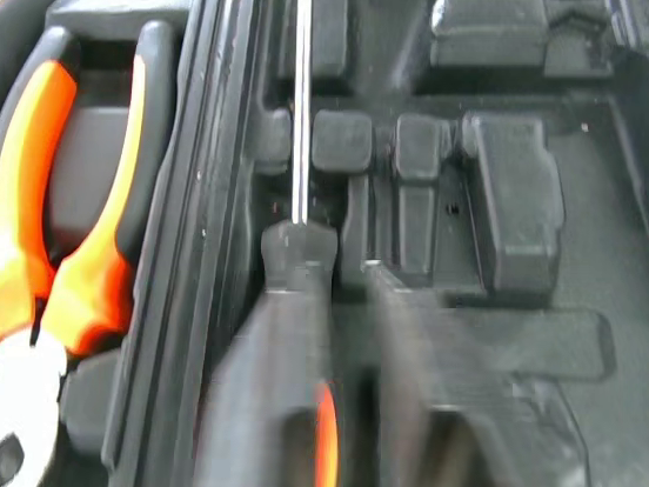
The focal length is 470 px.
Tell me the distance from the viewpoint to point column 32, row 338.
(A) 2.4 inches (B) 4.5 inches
B
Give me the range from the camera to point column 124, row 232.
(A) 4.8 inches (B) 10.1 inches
A
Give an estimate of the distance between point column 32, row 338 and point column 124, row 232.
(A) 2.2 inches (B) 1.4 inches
B
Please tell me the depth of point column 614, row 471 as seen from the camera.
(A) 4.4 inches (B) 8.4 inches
A
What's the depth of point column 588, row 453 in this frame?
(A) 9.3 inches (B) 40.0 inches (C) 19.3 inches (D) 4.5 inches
D
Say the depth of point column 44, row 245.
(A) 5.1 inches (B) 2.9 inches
A
